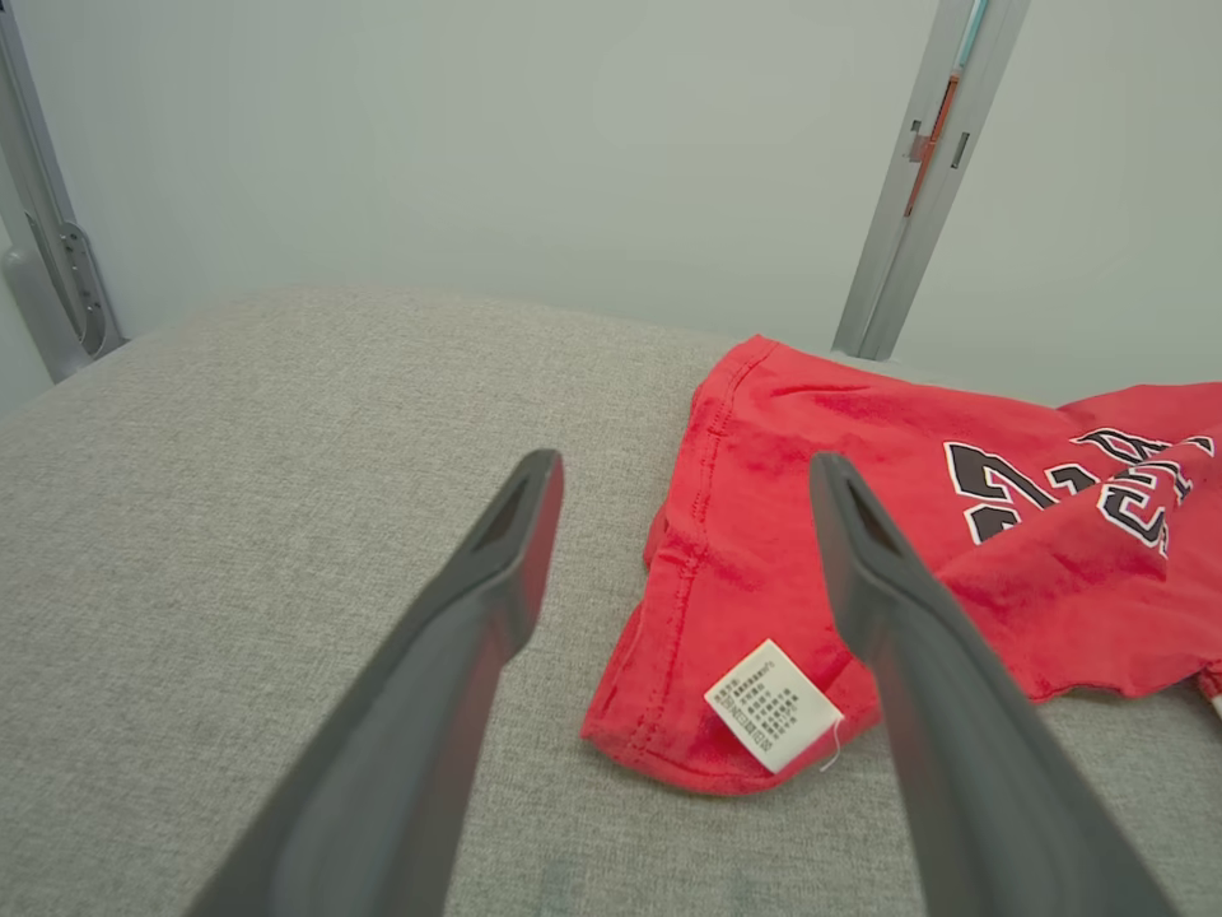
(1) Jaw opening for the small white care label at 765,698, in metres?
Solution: 0.031 m.
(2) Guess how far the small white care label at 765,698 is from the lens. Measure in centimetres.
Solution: 17.3 cm.
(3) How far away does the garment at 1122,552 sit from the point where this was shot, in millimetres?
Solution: 261 mm.
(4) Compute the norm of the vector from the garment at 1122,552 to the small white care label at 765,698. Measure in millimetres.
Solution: 191 mm.
